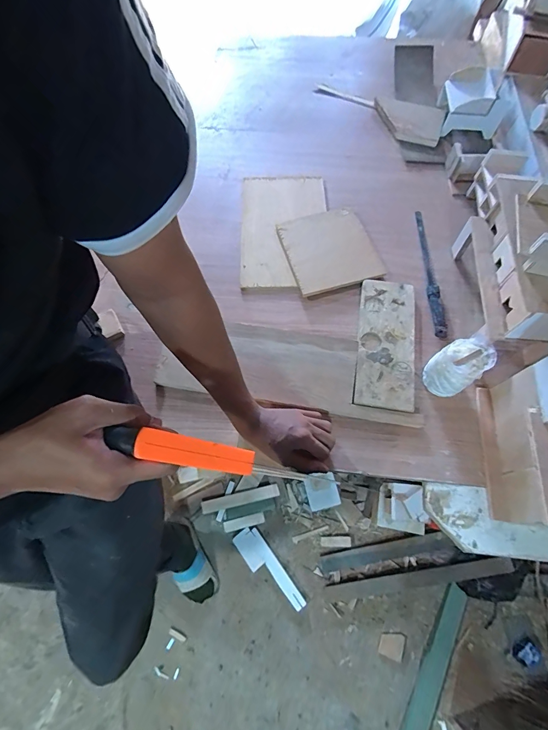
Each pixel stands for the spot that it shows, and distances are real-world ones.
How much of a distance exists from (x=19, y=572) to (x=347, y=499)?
0.921 metres

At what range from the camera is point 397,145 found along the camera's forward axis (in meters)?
0.810

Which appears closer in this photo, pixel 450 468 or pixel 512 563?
pixel 450 468

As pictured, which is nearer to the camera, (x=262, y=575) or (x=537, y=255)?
(x=537, y=255)

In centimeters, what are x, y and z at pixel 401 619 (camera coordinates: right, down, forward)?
(38.0, 75.8, 107.3)

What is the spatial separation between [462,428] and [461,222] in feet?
1.392

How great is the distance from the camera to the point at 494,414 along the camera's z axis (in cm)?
53.7

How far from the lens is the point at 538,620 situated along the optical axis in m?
1.045

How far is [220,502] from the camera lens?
117.4 centimetres

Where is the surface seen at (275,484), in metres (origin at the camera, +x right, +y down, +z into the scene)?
(0.005, 0.394, 1.179)

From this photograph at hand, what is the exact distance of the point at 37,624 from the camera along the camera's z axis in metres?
1.085

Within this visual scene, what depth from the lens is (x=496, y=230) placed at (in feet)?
1.922

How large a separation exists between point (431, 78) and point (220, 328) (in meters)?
1.005

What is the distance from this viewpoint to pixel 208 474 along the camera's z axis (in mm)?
1245

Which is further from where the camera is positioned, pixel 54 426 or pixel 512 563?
pixel 512 563

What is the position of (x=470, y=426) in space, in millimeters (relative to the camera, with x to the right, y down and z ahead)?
(312, 97, 562)

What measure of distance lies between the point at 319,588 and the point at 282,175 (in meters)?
1.170

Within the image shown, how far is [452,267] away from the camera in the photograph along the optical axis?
2.244ft

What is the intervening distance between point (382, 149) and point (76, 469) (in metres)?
0.897

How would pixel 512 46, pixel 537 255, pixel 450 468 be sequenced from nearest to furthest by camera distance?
pixel 537 255
pixel 450 468
pixel 512 46

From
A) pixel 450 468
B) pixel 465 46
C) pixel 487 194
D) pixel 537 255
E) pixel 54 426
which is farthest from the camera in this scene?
pixel 465 46

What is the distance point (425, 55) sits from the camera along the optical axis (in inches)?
34.89

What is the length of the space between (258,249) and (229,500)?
83.9cm
